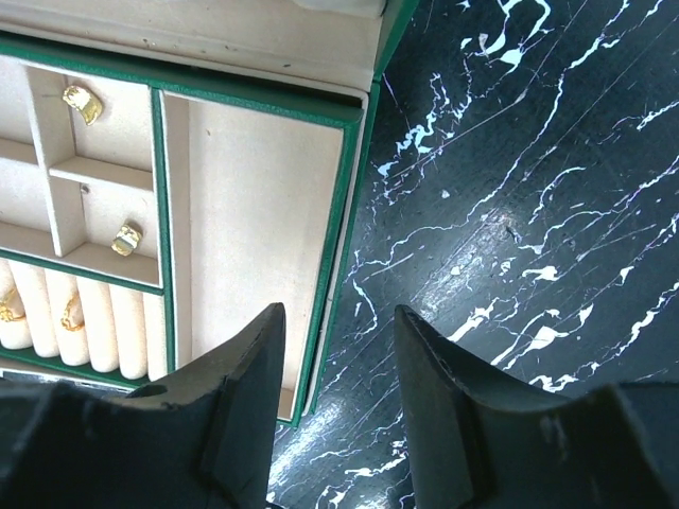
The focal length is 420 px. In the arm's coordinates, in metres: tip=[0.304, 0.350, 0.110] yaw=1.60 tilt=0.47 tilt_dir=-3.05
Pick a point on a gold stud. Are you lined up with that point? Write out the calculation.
Gold stud: pixel (79, 98)
Where the gripper would land: (342, 263)
Error right in the image ~ -0.099 m
Error up in the image ~ 0.072 m
Image right, in the arm's axes = (cos(yaw), sin(yaw)) = (cos(1.60), sin(1.60)) = (-0.029, 1.000)
Image up, in the arm's axes = (-sin(yaw), cos(yaw)) = (-1.000, -0.029)
Move = error right * image right + error up * image up = -0.099 * (-0.029, 1.000) + 0.072 * (-1.000, -0.029) = (-0.069, -0.101) m
New position = tip + move = (0.304, 0.350) + (-0.069, -0.101) = (0.235, 0.249) m
Distance to move = sqrt((-0.069)**2 + (-0.101)**2) = 0.122 m
Lined up (within 0.02 m)? 0.122 >= 0.02, so no
